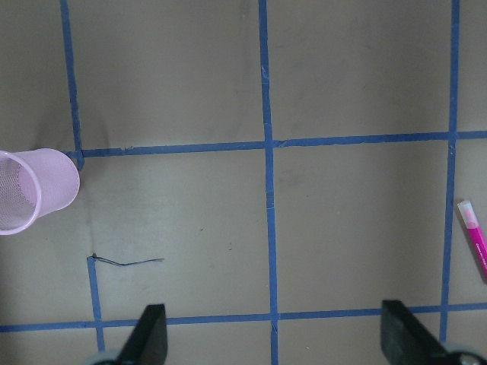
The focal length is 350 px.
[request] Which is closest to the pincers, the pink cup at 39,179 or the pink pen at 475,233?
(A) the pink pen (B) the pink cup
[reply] B
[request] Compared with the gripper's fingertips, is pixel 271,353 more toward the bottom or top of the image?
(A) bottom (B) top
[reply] A
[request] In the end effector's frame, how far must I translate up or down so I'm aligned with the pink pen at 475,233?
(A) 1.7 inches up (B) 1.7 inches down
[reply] B
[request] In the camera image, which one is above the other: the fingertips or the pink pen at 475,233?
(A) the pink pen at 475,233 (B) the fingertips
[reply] A
